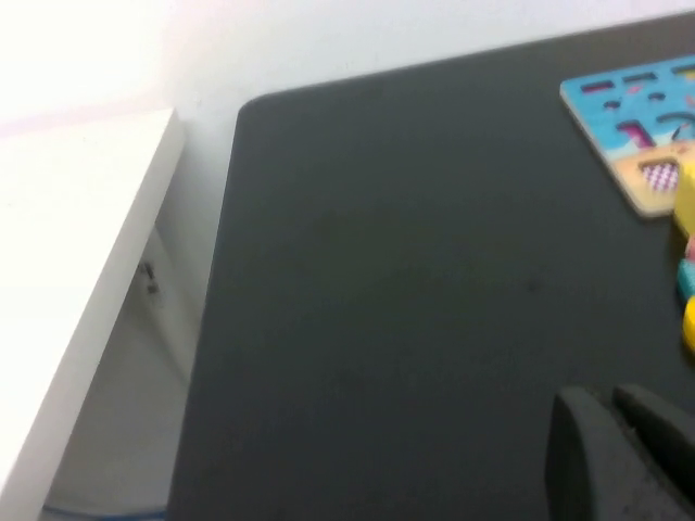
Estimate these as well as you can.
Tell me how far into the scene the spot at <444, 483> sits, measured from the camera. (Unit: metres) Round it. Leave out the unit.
0.28
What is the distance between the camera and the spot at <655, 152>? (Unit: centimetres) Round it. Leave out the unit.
43
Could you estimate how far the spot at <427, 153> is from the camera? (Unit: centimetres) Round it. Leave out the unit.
48
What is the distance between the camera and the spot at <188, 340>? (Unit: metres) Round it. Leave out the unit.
0.61
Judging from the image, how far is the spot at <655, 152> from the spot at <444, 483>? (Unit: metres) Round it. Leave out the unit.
0.27
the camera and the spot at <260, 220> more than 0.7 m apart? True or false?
false
